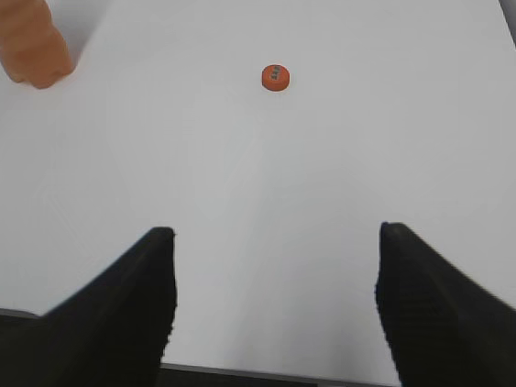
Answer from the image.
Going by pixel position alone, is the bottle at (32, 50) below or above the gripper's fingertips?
Above.

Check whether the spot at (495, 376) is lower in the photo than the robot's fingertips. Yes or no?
Yes.

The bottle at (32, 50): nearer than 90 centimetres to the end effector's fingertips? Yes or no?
Yes.

